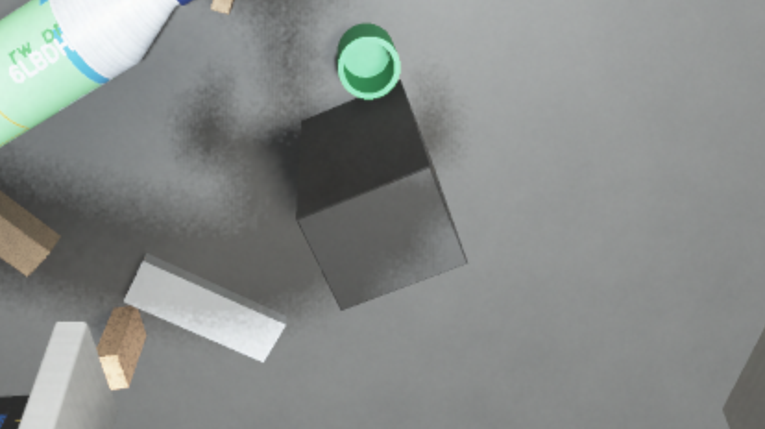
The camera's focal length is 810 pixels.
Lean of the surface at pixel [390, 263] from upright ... 90 deg
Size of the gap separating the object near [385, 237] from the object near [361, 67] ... 0.6 cm
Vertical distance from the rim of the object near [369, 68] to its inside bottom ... 3.5 cm
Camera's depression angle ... 66 deg
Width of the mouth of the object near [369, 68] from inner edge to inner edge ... 2.8 cm
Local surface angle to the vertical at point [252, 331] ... 90 deg
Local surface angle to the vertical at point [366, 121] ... 0 deg
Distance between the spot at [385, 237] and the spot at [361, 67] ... 15.2 cm
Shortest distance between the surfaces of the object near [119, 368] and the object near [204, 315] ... 0.5 cm
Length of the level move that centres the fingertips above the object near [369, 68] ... 4.0 cm
